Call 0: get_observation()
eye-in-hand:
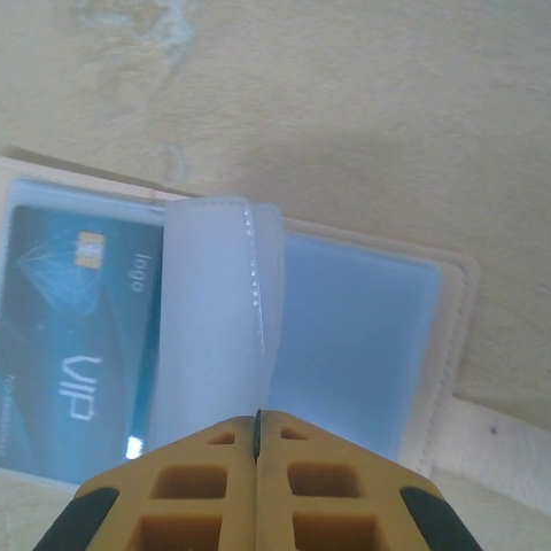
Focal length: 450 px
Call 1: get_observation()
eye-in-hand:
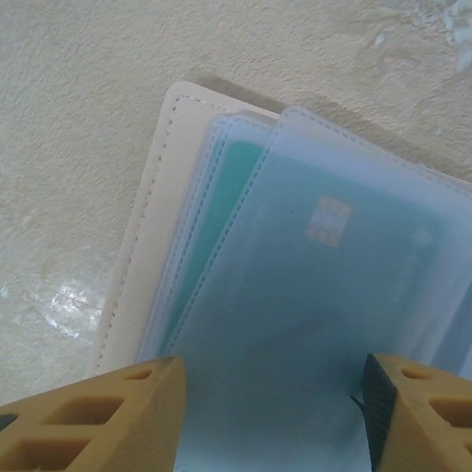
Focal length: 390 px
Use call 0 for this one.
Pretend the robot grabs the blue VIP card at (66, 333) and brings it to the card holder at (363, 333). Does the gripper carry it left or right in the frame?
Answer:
right
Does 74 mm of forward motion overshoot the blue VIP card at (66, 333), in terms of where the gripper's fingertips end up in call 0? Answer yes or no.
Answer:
yes
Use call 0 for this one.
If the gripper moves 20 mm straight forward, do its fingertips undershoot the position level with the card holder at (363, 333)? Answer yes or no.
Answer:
yes
